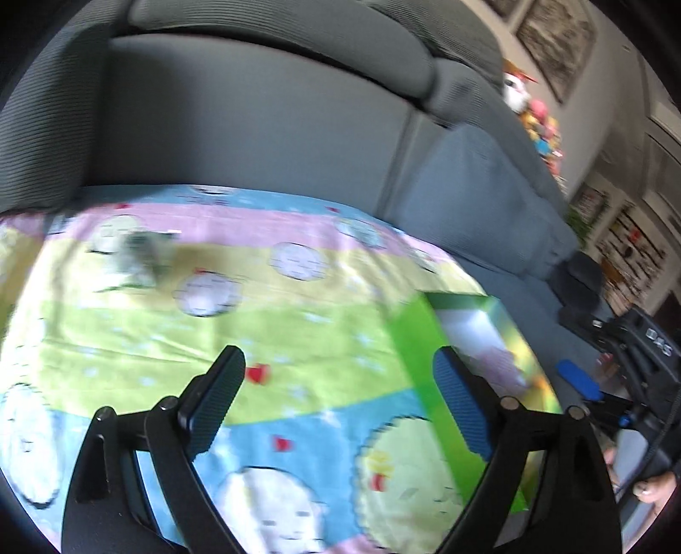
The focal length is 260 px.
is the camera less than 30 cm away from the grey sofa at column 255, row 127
Nope

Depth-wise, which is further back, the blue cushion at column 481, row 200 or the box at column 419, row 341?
blue cushion

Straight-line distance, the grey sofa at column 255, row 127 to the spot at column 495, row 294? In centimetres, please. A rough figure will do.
71

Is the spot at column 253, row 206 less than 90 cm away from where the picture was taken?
Yep

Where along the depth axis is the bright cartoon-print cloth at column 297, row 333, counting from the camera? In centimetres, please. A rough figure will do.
28

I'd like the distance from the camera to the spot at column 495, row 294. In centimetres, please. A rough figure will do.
62

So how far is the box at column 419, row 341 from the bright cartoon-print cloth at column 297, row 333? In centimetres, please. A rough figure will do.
13

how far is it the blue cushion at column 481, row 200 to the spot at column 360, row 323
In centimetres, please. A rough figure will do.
45

